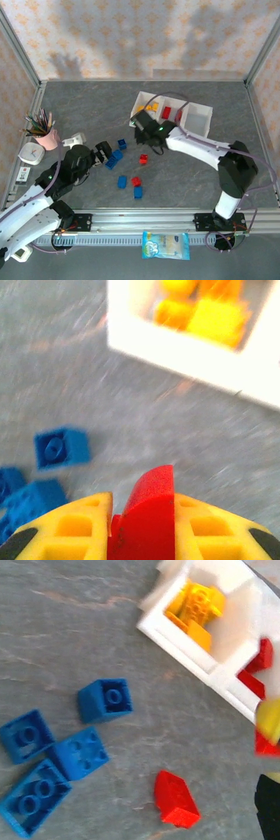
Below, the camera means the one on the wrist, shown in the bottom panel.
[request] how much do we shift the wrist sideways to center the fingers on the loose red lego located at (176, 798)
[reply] Right: 6.7 centimeters
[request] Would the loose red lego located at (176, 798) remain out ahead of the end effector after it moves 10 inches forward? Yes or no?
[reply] No
